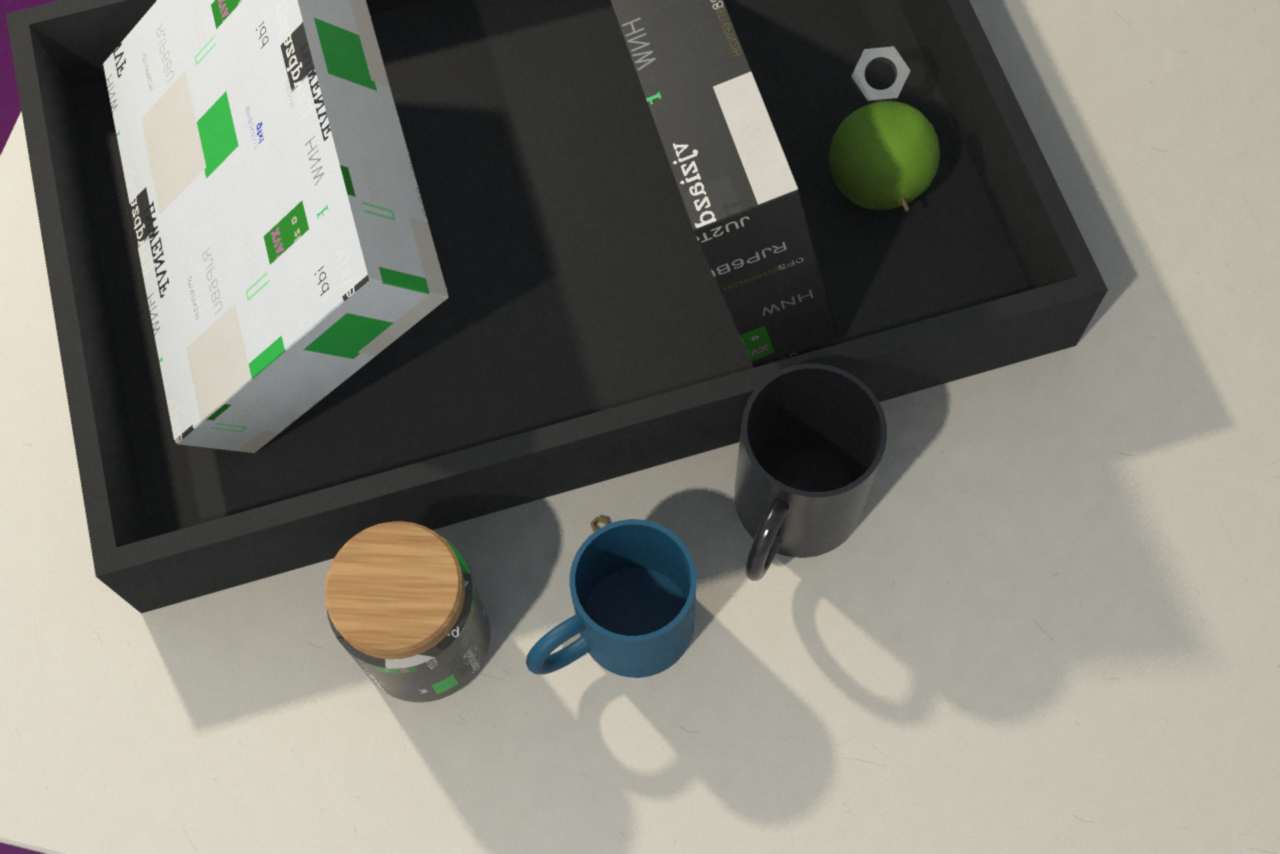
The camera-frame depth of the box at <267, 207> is 84 cm.
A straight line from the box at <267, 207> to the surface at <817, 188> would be 36 cm long.
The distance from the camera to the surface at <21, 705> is 86 cm.
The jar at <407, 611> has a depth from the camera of 76 cm.
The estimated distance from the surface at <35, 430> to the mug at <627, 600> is 39 cm.
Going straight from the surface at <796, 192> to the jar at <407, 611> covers 29 cm.
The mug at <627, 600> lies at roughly 87 cm from the camera.
